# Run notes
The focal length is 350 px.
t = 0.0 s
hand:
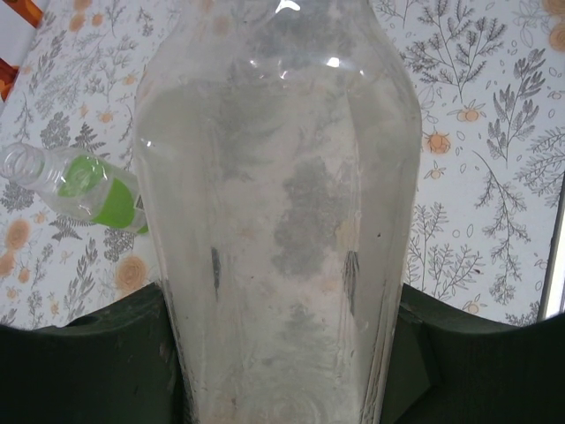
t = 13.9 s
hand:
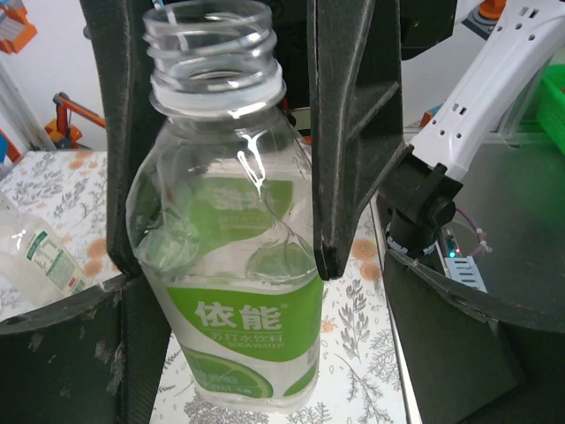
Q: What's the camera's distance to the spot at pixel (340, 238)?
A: I'd estimate 8.3 cm.
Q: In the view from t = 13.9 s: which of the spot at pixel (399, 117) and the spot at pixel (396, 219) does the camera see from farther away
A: That would be the spot at pixel (396, 219).
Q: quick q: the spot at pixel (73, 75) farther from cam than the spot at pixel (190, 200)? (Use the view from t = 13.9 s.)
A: yes
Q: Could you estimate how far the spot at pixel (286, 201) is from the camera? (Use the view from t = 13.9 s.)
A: Roughly 9.1 cm from the viewpoint.
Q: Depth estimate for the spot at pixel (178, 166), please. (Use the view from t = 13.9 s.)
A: It's roughly 8.8 cm from the lens.
